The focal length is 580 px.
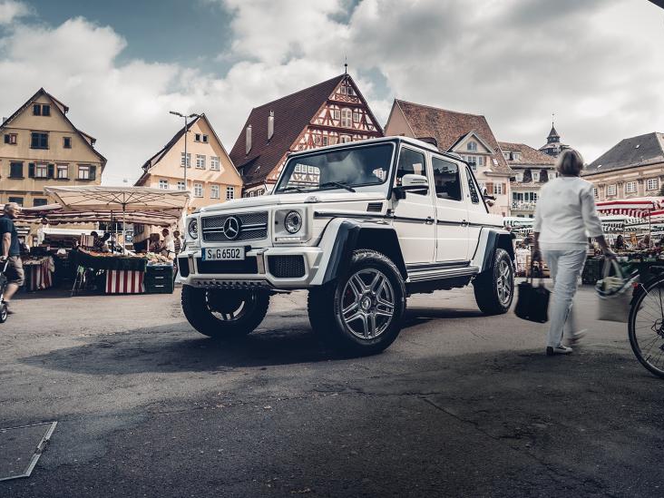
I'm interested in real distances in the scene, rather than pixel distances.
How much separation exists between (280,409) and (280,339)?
287 centimetres

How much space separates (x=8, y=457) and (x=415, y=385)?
2546 mm

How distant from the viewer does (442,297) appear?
39.0 ft

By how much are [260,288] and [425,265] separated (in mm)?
2104

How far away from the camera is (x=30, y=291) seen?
14.7 metres

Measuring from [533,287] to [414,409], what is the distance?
2.48 metres

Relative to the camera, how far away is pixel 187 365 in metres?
5.08

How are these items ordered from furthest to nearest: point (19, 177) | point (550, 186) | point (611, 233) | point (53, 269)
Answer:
point (19, 177) > point (611, 233) > point (53, 269) > point (550, 186)

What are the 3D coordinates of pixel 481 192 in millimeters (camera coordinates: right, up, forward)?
(2101, 792, 8151)

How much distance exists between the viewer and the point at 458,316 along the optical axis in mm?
8366

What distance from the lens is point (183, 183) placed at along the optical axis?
167 feet

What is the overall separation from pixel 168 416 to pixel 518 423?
204 centimetres

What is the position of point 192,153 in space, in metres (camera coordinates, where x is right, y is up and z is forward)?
(-12.17, 8.34, 51.02)

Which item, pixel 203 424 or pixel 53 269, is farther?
pixel 53 269

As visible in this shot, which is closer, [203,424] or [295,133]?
[203,424]

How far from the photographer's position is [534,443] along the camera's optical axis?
115 inches

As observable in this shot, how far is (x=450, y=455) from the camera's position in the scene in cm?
276

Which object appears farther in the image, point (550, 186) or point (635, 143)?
point (635, 143)

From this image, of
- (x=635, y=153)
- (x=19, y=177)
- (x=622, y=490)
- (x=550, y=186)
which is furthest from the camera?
(x=635, y=153)

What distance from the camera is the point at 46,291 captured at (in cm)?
1490

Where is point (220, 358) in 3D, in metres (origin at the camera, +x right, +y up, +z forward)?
(-1.02, -1.01, 5.34)

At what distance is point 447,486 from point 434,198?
4.72 metres

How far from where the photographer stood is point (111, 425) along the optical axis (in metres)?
3.32
